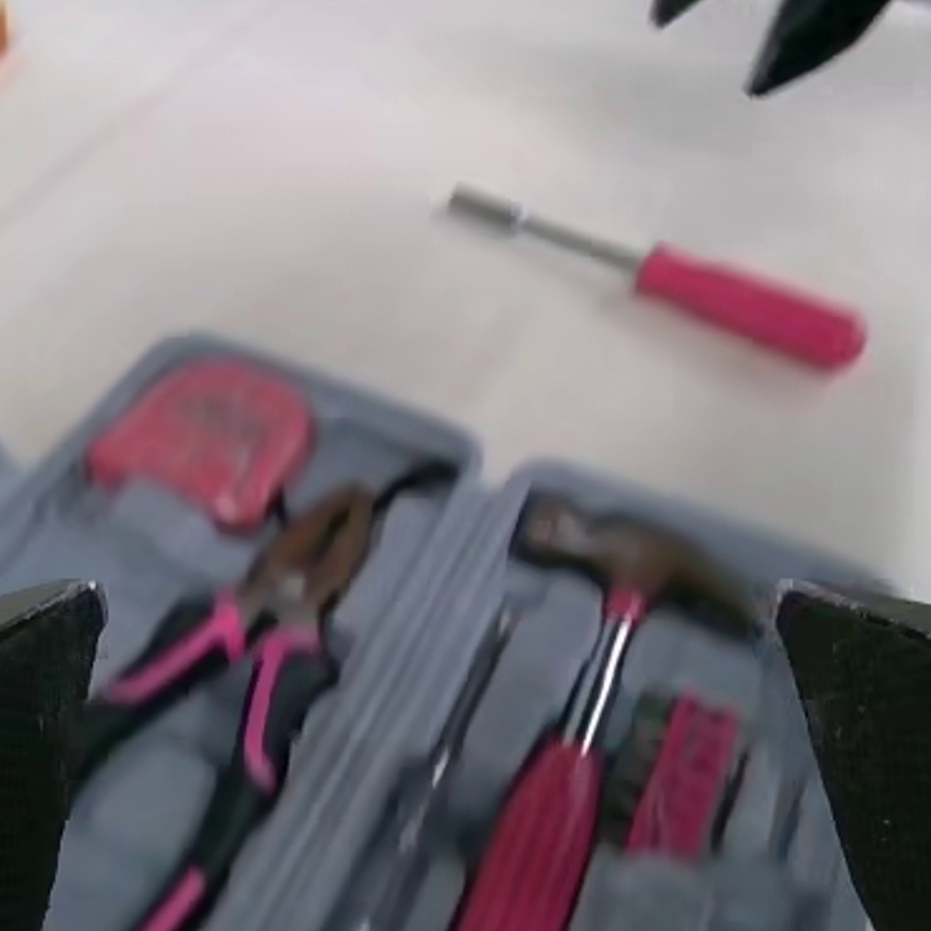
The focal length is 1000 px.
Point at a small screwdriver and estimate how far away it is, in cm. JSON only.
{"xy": [788, 323], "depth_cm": 37.2}
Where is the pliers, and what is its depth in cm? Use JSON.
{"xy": [262, 620], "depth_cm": 27.5}
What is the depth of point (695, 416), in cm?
35.5
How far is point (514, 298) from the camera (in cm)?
39.4
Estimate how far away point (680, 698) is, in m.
0.264
